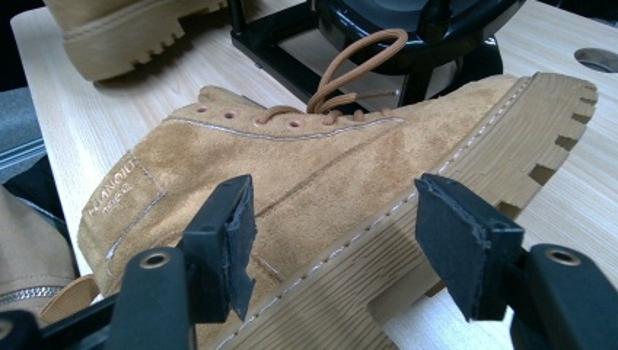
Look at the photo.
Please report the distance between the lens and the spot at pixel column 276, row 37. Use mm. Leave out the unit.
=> 372
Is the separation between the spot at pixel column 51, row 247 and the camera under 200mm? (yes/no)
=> No
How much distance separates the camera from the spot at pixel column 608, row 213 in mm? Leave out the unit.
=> 224
